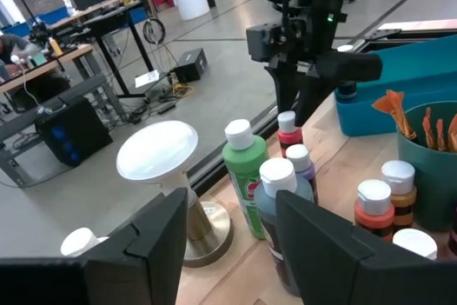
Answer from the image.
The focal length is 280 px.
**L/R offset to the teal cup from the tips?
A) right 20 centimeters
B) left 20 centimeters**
A)

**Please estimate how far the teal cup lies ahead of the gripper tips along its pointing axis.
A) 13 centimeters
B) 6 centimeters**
A)

